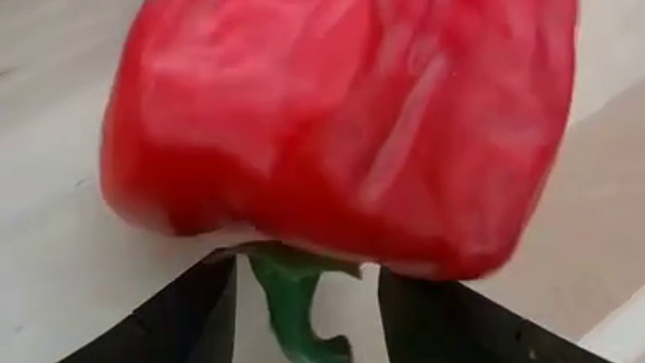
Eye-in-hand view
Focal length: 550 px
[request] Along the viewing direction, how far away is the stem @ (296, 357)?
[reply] From the lens, the stem @ (296, 357) is about 12.1 cm away.
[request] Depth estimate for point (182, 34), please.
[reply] In this image, the depth of point (182, 34) is roughly 8.0 cm.
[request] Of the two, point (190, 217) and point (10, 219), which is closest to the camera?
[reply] Looking at point (190, 217) and point (10, 219), what sits nearer the lens is point (190, 217).
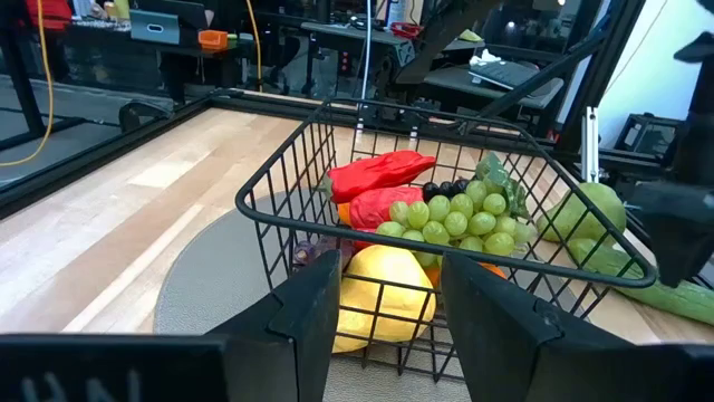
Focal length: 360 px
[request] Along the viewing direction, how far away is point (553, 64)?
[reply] From the lens, point (553, 64) is about 66.9 cm away.
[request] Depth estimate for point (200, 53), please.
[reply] In this image, the depth of point (200, 53) is roughly 180.5 cm.
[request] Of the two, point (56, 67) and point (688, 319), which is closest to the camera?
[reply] Looking at point (56, 67) and point (688, 319), what sits nearer the lens is point (688, 319).
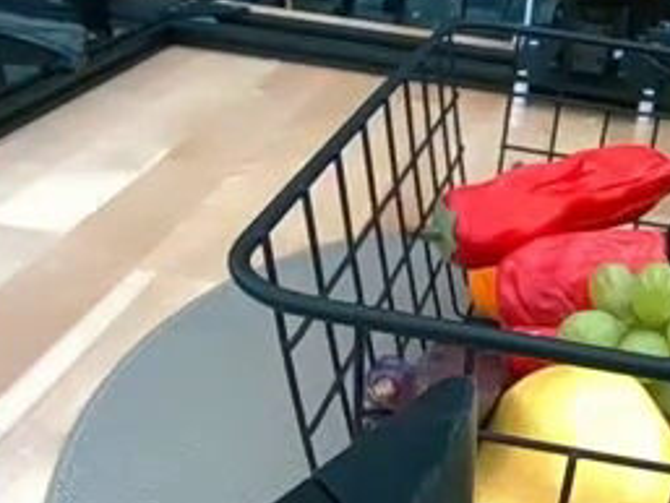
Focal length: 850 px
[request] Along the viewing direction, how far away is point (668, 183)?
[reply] From the lens, point (668, 183) is about 36.6 cm away.
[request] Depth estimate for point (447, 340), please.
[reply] In this image, the depth of point (447, 340) is roughly 19.1 cm.
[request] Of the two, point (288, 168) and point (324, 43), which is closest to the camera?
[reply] Looking at point (288, 168) and point (324, 43), what sits nearer the lens is point (288, 168).
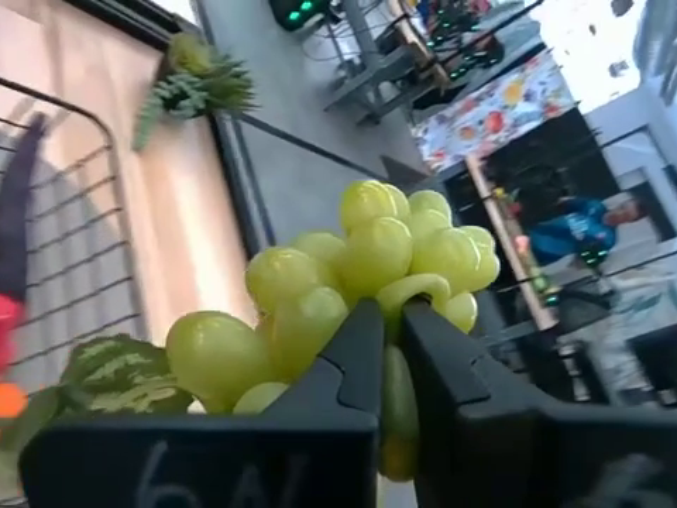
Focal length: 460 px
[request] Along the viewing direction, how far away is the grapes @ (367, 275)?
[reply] From the lens, the grapes @ (367, 275) is about 11.2 cm away.
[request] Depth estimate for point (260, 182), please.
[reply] In this image, the depth of point (260, 182) is roughly 246.4 cm.
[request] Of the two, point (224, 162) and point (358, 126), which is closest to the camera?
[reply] Looking at point (224, 162) and point (358, 126), what sits nearer the lens is point (224, 162).
